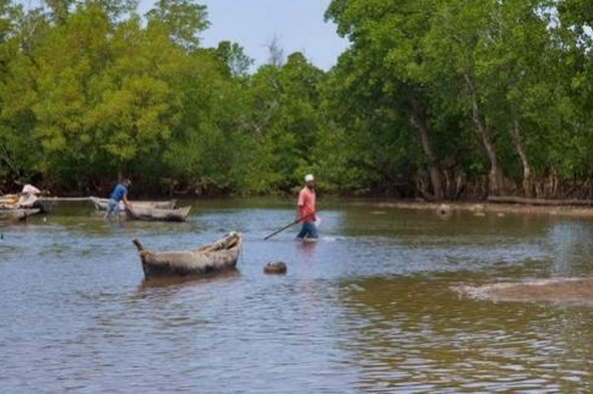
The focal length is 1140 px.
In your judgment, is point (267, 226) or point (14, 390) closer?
point (14, 390)

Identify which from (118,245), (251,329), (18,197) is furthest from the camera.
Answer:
(18,197)

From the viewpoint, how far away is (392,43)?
2511 inches

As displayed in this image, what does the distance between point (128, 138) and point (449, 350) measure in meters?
63.2

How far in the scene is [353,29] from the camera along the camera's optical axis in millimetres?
66605

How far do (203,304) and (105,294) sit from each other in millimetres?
2467

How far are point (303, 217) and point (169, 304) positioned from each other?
1336 cm

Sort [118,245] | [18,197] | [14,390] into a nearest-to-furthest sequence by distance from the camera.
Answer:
[14,390]
[118,245]
[18,197]

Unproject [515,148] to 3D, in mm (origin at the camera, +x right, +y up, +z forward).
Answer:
(12241, 2709, 63650)

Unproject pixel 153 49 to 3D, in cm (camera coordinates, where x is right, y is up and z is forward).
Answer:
(-976, 1010, 7828)

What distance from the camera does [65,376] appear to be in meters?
12.2

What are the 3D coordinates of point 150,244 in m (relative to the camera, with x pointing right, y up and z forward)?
(-4.40, -1.42, 34.44)

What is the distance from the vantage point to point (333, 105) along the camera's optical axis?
233 ft

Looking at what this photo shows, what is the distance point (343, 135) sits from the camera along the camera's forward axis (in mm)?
77349

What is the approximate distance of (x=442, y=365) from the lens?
492 inches

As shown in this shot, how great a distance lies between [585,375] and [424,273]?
1151cm

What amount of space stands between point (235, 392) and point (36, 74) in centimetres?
7146

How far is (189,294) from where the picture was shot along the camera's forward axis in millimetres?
20410

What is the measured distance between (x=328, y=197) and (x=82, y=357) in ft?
214

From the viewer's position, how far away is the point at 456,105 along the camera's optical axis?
201 ft

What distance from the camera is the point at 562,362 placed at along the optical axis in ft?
40.9

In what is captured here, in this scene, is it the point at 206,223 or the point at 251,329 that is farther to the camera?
the point at 206,223

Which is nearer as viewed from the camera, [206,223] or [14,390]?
[14,390]
